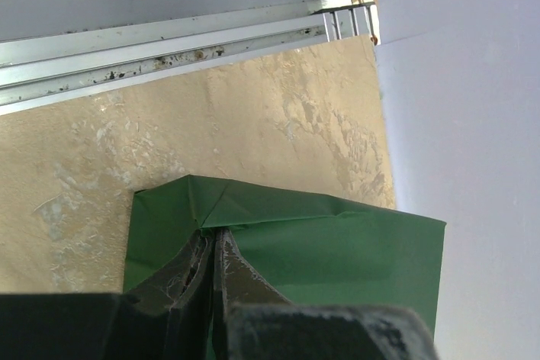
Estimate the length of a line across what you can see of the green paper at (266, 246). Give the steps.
Physical size ≈ 19.9 cm
Edge pixels: (130, 228), (439, 269)
Size in pixels = √((439 - 130)² + (269 - 228)²) = 312 px
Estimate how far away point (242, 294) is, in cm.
7.7
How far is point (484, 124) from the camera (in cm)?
30.3
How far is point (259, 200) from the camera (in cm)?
17.8
